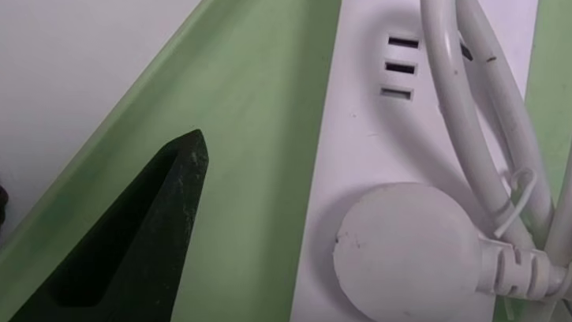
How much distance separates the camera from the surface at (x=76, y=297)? 81 mm.
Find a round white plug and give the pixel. (x=406, y=255)
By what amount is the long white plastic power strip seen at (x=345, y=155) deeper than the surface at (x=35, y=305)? 48 mm.
